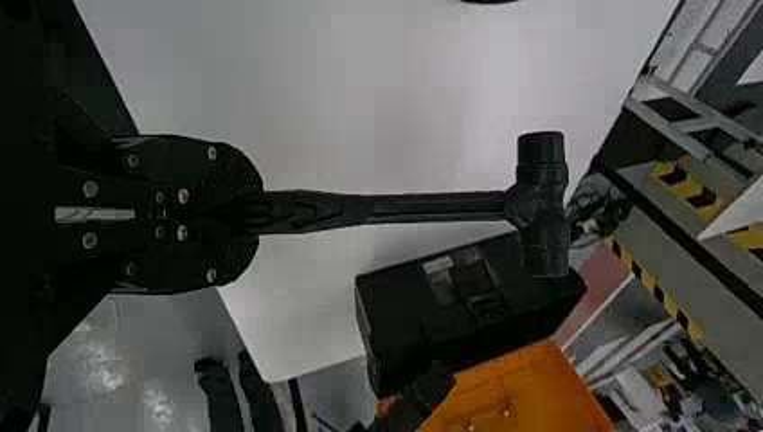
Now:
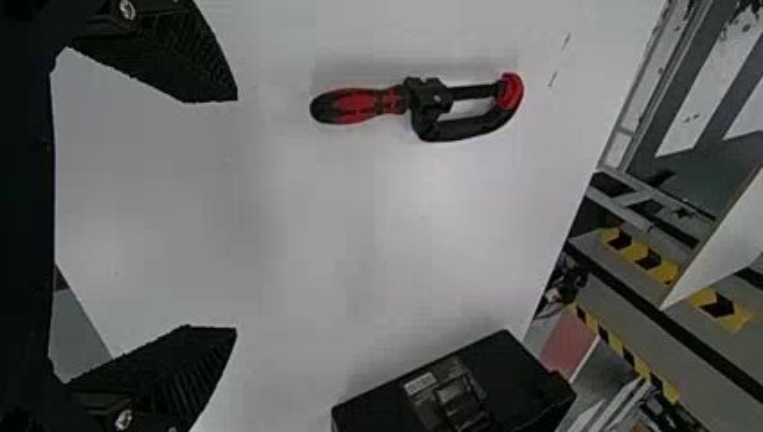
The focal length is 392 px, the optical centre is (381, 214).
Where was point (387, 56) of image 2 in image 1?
out of view
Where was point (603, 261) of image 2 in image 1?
[652, 196]
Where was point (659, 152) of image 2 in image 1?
[741, 79]
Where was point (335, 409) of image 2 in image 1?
[359, 278]
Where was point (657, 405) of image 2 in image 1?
[682, 350]
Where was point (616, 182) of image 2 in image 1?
[681, 108]
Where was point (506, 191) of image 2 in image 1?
[543, 74]
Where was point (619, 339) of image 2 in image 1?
[652, 275]
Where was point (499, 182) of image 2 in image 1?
[536, 62]
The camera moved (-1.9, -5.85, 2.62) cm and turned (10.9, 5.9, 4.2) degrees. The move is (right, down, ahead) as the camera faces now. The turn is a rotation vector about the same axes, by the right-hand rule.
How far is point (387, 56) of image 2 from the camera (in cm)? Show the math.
Same point in image 1: out of view, so can't triangulate
Estimated depth ≈ 30.5 cm
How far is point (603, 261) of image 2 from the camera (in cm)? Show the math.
Same point in image 1: (652, 196)
Lens distortion: small
Without the rotation = (652, 196) rotated by (-10.9, -5.9, -4.2) degrees = (598, 252)
Parallax in y = 252 - 261 = -9 px, too small to triangulate
Estimated depth ≈ 240.2 cm
